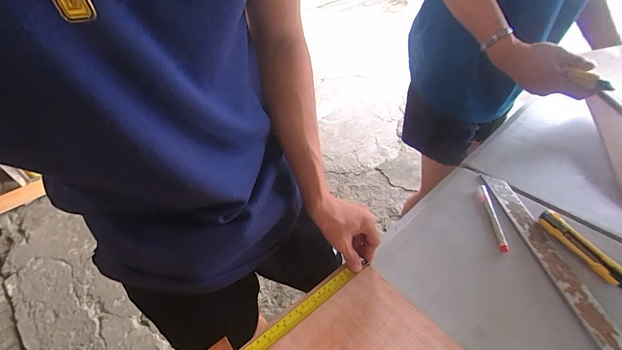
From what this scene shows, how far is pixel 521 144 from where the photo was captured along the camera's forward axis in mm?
686

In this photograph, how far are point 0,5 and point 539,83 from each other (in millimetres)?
685

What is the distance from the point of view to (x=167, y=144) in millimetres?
228

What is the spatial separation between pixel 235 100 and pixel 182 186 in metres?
0.106

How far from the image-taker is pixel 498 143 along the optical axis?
2.403 feet

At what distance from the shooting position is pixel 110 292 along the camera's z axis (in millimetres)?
1254

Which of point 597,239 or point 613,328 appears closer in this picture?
point 613,328

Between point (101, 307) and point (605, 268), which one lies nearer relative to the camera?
point (605, 268)

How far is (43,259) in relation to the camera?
1391 mm

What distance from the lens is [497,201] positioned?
0.552m

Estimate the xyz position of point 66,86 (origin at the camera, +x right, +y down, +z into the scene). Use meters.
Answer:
(-0.134, -0.049, 0.162)

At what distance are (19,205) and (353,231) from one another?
2.091 metres

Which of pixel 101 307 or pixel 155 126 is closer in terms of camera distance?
pixel 155 126

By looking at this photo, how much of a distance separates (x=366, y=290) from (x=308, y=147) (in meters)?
0.221

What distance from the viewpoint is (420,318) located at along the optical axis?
0.393m

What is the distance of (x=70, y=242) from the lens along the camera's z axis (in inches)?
56.53

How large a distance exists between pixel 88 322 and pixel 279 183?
4.118 feet

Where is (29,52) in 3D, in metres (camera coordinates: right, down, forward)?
(-0.138, -0.060, 0.145)

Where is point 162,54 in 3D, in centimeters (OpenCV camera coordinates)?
(-9.9, -8.0, 19.6)

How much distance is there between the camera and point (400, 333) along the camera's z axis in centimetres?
38.2

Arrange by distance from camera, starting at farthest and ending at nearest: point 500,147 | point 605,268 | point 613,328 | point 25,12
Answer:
point 500,147
point 605,268
point 613,328
point 25,12

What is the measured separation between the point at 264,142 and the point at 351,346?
279mm

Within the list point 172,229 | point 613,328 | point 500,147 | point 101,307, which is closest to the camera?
point 172,229
